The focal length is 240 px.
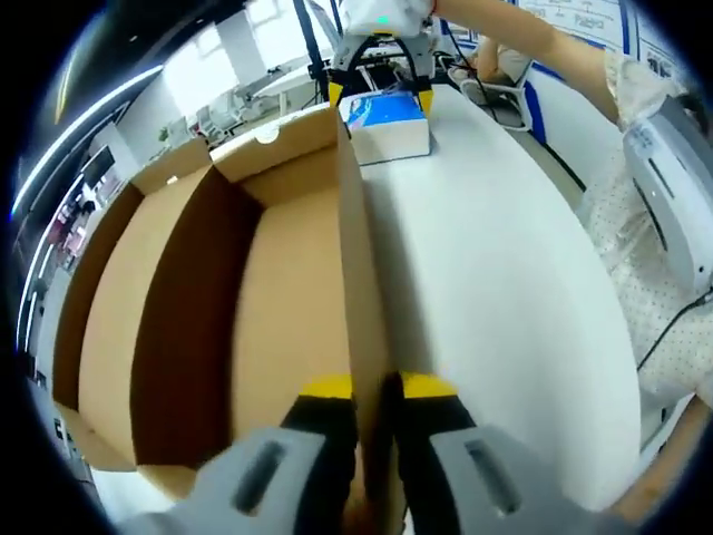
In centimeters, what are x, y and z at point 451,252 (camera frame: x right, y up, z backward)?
(6.3, 1.5, -18.2)

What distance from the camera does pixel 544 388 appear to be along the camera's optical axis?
11.0 centimetres

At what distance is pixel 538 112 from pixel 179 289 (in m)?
2.440

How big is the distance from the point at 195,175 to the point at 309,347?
0.221 m

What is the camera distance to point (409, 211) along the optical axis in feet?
0.709

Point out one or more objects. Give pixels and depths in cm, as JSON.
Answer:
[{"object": "white worktop", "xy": [501, 279], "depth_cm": 16.1}, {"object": "blue tissue pack", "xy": [384, 120], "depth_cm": 23.3}, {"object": "open cardboard shoe box", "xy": [223, 290], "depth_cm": 17.8}]

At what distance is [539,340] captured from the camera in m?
0.129

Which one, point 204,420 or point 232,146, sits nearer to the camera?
point 204,420

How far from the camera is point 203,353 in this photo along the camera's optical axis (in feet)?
0.446

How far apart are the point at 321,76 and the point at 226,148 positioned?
1.237ft

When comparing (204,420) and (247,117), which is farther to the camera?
(247,117)

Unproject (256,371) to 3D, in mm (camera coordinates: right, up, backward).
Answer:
(-88, -77, -150)

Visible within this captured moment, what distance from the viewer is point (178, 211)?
0.148 m

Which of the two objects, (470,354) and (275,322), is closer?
(470,354)

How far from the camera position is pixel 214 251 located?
6.96 inches

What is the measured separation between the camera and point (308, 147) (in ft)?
0.681

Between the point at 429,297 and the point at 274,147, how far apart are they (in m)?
0.206

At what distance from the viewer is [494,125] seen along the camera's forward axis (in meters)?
0.295
